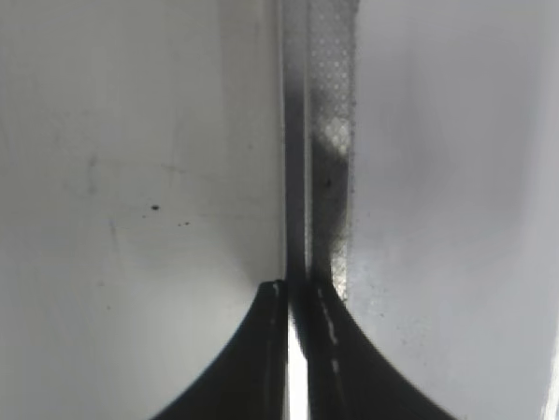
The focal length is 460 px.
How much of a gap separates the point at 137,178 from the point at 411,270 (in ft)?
0.246

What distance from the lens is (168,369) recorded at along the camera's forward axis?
133 millimetres

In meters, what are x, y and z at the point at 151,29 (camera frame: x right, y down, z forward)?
(-0.028, -0.039, 0.099)

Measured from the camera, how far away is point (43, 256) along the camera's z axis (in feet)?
0.408

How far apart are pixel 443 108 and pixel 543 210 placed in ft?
0.132

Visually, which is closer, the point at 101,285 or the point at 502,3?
the point at 502,3

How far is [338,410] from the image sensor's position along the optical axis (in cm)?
6.8

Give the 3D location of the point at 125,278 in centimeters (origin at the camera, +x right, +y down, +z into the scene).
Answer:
(-4.2, 1.8, 12.6)

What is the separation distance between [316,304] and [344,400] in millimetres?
35

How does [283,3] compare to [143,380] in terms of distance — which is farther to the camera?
[143,380]

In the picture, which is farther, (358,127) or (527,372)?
(527,372)

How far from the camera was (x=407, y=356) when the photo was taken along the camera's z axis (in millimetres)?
134

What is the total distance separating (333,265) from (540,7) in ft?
0.252

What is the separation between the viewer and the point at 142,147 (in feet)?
0.367

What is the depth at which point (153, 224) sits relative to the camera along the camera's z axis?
0.395 feet

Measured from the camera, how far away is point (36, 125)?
0.111 m

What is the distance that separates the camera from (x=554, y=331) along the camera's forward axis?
135 millimetres

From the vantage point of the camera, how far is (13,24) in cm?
10.2

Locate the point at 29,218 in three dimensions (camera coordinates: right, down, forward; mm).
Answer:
(-65, 2, 120)

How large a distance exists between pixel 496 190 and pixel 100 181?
0.101 meters

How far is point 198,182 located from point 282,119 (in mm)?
26
